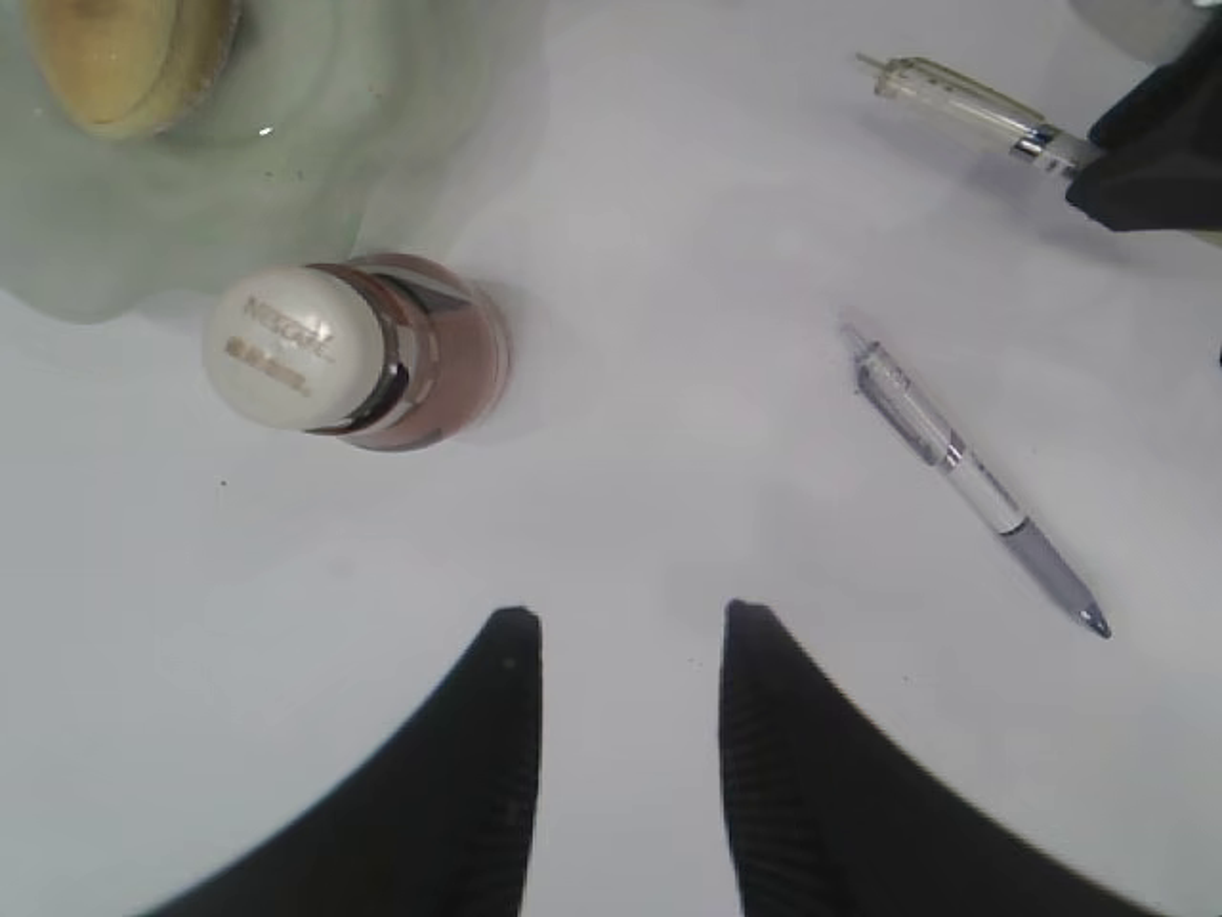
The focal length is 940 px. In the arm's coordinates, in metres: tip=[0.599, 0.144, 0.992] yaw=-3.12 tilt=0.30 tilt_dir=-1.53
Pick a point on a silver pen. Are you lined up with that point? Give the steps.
Silver pen: at (884, 383)
Going straight down, the gripper lands at: (623, 472)
Gap right in the picture ≈ 0.094 m
Gap up in the picture ≈ 0.034 m
Picture right, in the arm's axes = (cos(yaw), sin(yaw)) = (cos(-3.12), sin(-3.12)) = (-1.000, -0.022)
Picture up, in the arm's axes = (-sin(yaw), cos(yaw)) = (0.022, -1.000)
Move = gap right × picture right + gap up × picture up = 0.094 × (-1.000, -0.022) + 0.034 × (0.022, -1.000) = (-0.093, -0.036) m
New position = tip + move = (0.599, 0.144) + (-0.093, -0.036) = (0.506, 0.108) m
Length of the move = √((-0.093)² + (-0.036)²) = 0.100 m
Lined up (within 0.02 m)? 0.100 ≥ 0.02, so no
